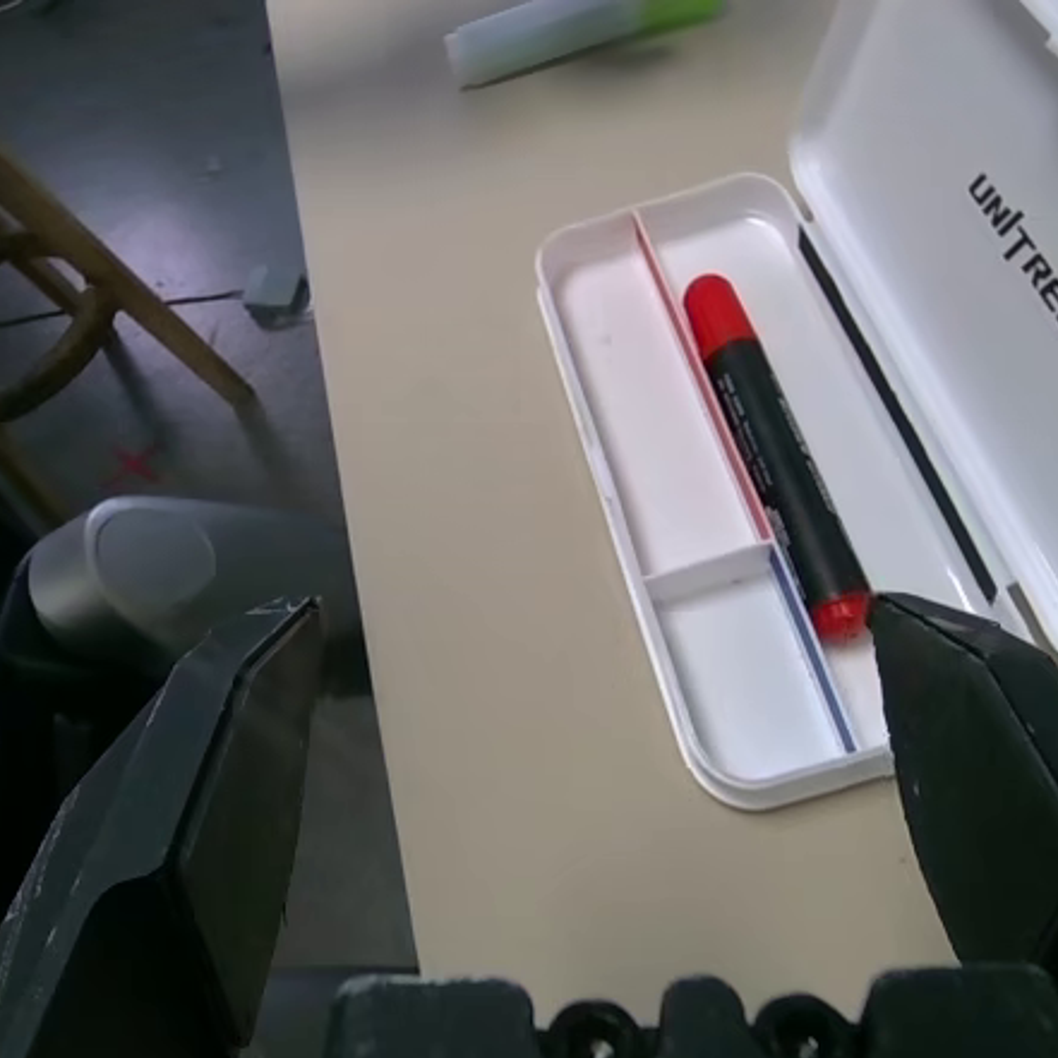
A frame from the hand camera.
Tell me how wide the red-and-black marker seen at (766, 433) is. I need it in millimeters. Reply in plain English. A grasp on the red-and-black marker seen at (766, 433) requires a jaw opening of about 16 millimeters.
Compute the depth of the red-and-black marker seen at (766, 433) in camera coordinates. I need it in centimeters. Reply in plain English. The camera sees the red-and-black marker seen at (766, 433) at a depth of 26.0 centimeters.
